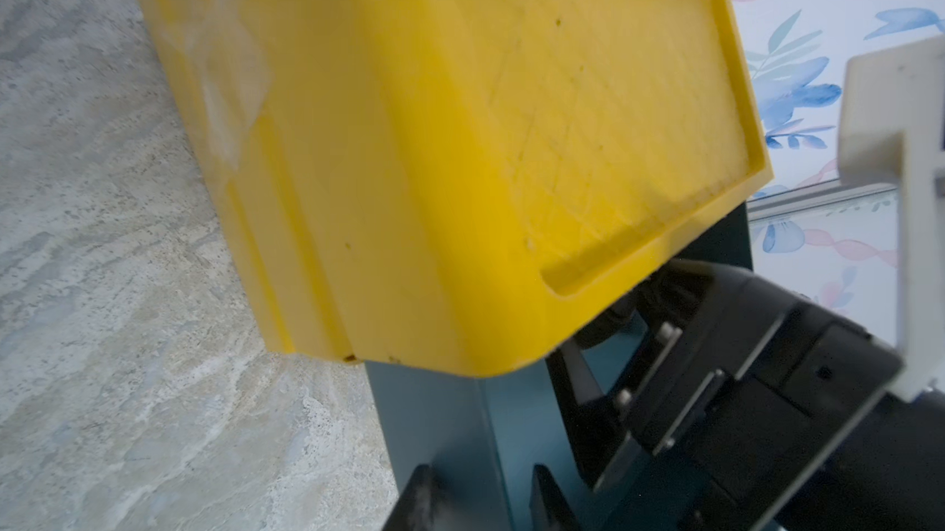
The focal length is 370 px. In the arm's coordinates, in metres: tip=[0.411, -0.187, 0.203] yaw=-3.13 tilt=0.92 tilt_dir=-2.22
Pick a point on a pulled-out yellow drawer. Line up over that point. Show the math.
Pulled-out yellow drawer: at (469, 113)
Going straight down, the gripper lands at: (302, 404)
Error right in the image ≈ -0.033 m, after correcting for the viewing angle (in raw pixels, the point is right of the landing spot)
Error up in the image ≈ 0.063 m
Image right, in the arm's axes = (cos(yaw), sin(yaw)) = (cos(-3.13), sin(-3.13)) = (-1.000, -0.012)
Image up, in the arm's axes = (-sin(yaw), cos(yaw)) = (0.012, -1.000)
Move = error right × image right + error up × image up = -0.033 × (-1.000, -0.012) + 0.063 × (0.012, -1.000) = (0.034, -0.063) m
Goal = tip + move = (0.411, -0.187) + (0.034, -0.063) = (0.445, -0.250) m
Distance to move = √(0.034² + (-0.063)²) = 0.072 m
Lined up before moving (within 0.02 m)? 0.072 ≥ 0.02, so no
